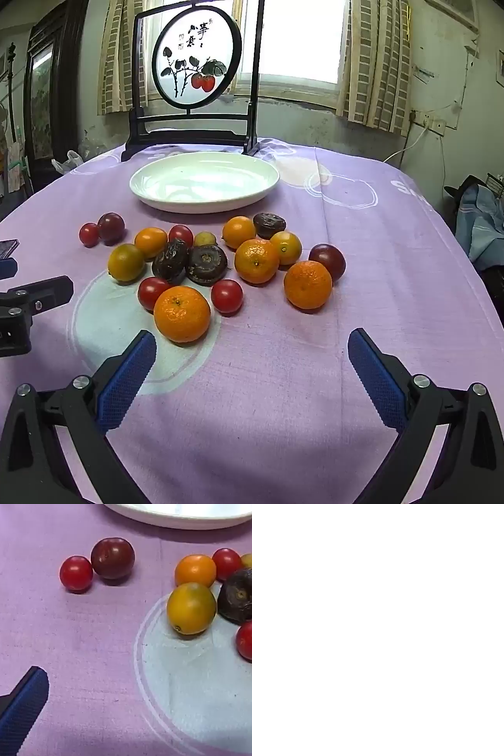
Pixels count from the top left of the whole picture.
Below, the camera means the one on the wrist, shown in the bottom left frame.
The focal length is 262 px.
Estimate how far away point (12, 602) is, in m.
0.22
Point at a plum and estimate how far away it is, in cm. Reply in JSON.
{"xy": [113, 558], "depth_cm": 21.9}
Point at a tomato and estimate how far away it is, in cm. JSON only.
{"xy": [76, 573], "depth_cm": 21.9}
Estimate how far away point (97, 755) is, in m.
0.14
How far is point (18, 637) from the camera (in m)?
0.19
